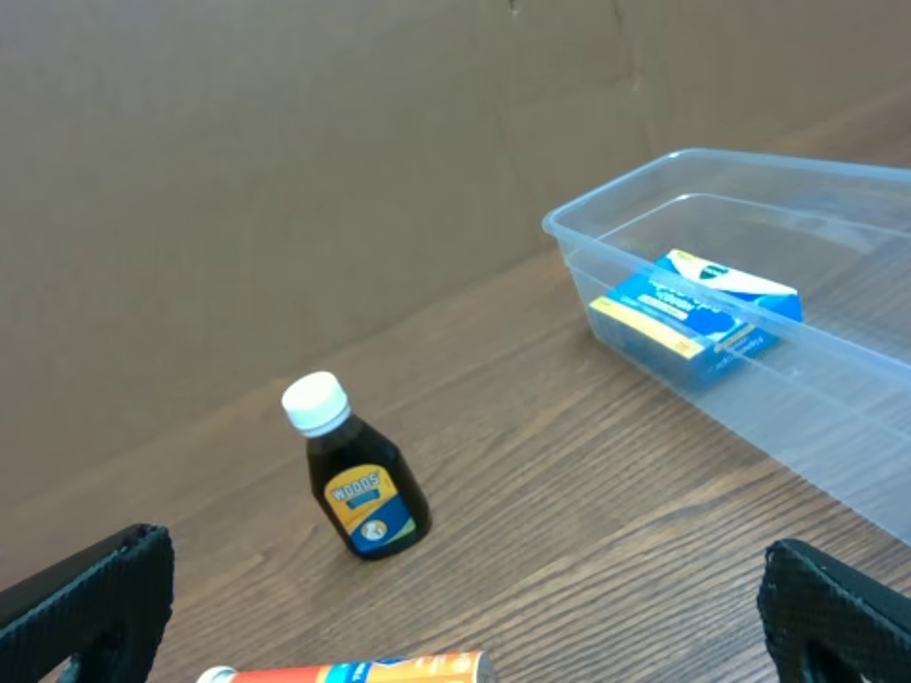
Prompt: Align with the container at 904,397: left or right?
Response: right

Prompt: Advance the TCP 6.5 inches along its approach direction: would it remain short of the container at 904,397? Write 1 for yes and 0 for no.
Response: 0

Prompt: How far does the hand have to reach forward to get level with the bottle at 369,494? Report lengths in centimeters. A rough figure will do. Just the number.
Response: 19

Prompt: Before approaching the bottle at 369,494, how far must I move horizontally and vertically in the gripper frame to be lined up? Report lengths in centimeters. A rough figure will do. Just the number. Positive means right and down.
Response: -5, 14

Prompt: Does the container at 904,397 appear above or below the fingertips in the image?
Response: above

